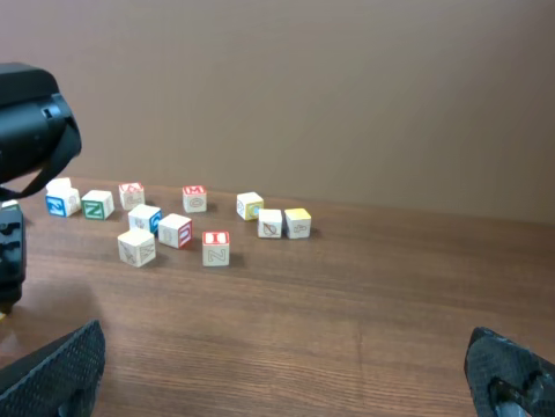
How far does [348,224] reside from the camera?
1.873 ft

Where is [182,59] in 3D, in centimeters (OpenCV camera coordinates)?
(-14.2, -22.2, 56.2)

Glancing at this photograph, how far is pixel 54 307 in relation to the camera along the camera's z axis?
0.362 m

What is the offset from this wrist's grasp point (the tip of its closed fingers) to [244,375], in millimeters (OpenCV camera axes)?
(-29, 103, 215)

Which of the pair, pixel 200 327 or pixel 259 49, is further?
pixel 259 49

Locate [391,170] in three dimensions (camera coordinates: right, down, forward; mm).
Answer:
(188, -62, 612)

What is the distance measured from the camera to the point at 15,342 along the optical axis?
0.321 meters

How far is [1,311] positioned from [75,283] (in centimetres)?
7.1

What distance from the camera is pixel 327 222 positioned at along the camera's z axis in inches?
22.44

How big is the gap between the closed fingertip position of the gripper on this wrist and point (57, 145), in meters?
0.238

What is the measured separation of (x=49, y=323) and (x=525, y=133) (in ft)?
2.203

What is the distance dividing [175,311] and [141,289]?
5.3 centimetres

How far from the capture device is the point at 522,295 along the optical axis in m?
0.437

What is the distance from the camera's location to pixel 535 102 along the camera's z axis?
549 mm

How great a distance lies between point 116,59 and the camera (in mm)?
569

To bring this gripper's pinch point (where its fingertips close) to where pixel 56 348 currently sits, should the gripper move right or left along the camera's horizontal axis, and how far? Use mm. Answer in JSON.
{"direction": "left", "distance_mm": 48}

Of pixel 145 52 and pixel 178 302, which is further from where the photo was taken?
pixel 145 52

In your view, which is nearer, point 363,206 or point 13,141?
point 13,141

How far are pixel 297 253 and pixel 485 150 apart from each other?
35.3 cm

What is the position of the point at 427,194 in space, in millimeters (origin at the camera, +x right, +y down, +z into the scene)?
(253, -25, 626)

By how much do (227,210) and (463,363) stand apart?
37.3cm

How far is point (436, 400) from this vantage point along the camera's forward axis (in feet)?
0.984

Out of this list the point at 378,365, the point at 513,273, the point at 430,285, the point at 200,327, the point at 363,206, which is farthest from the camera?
the point at 363,206

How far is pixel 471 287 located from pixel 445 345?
119mm

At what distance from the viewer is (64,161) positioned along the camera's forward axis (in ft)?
0.875

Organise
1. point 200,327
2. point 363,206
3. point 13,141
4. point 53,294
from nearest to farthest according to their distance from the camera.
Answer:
point 13,141 → point 200,327 → point 53,294 → point 363,206

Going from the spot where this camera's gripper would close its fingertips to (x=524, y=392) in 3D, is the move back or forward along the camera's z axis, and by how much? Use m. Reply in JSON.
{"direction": "back", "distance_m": 0.023}
